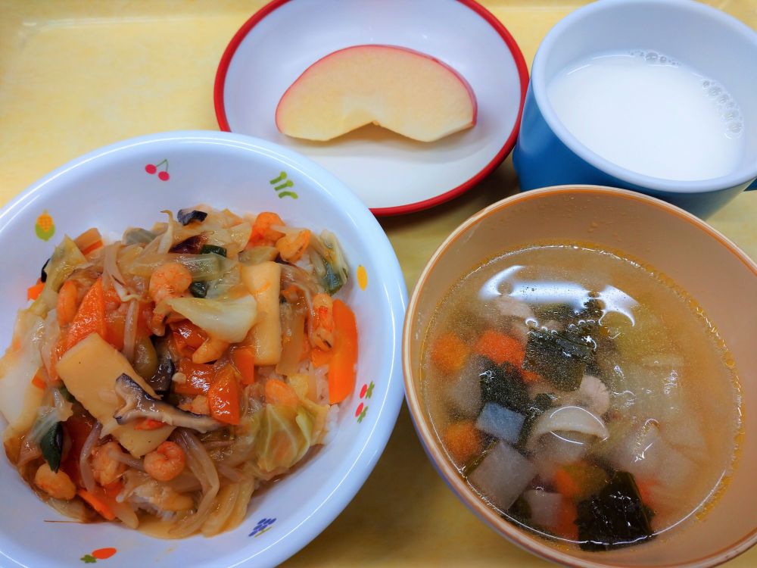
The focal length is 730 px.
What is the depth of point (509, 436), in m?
0.20
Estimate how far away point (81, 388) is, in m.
0.21
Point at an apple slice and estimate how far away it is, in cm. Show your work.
Pixel: (376, 95)
Edge pixels: (281, 98), (473, 94)
Size in the image = √((473 − 281)² + (98 − 94)²) = 192 px
Physical size ≈ 7.9 cm
Distance = focal length × physical size ÷ size in the image = 730 × 7.9 ÷ 192 = 30.0 cm
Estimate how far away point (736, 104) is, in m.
0.25
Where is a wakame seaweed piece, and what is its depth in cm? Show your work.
Pixel: (614, 516)
Edge pixels: (581, 547), (638, 491)
Size in the image = √((638 − 581)² + (547 − 491)²) = 80 px
Physical size ≈ 2.1 cm
Distance = focal length × physical size ÷ size in the image = 730 × 2.1 ÷ 80 = 19.2 cm
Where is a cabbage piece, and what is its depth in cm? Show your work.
Pixel: (219, 315)
Edge pixels: (166, 304), (254, 321)
Size in the image = √((254 − 166)² + (321 − 304)²) = 90 px
Physical size ≈ 2.7 cm
Distance = focal length × physical size ÷ size in the image = 730 × 2.7 ÷ 90 = 21.9 cm
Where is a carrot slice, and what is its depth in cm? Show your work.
Pixel: (343, 354)
Edge pixels: (340, 401), (345, 304)
Size in the image = √((345 − 340)² + (401 − 304)²) = 97 px
Physical size ≈ 3.2 cm
Distance = focal length × physical size ÷ size in the image = 730 × 3.2 ÷ 97 = 24.1 cm
